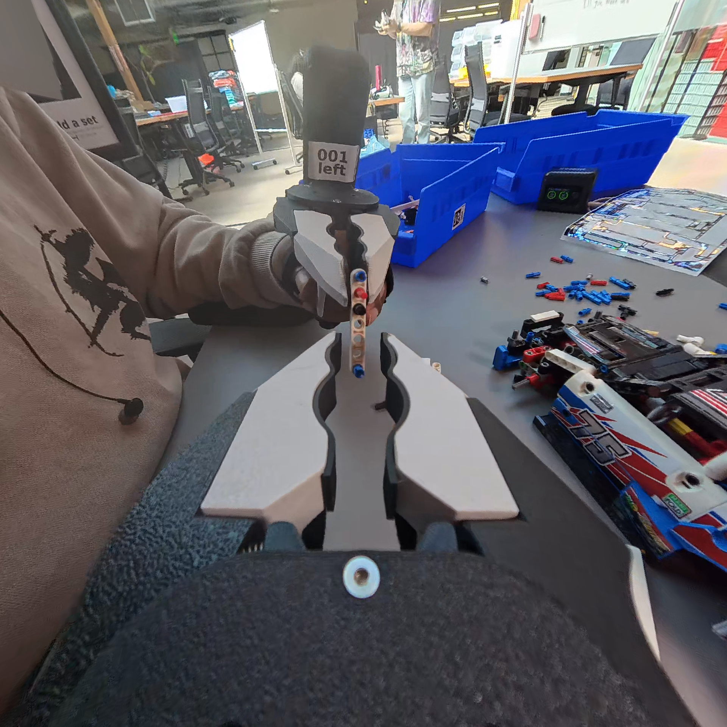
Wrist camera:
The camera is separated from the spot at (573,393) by 20.2cm.
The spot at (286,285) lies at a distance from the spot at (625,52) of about 444.0cm.
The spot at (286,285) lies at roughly 31.2cm from the camera.
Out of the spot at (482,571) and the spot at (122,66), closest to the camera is the spot at (482,571).
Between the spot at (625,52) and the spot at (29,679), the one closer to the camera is the spot at (29,679).
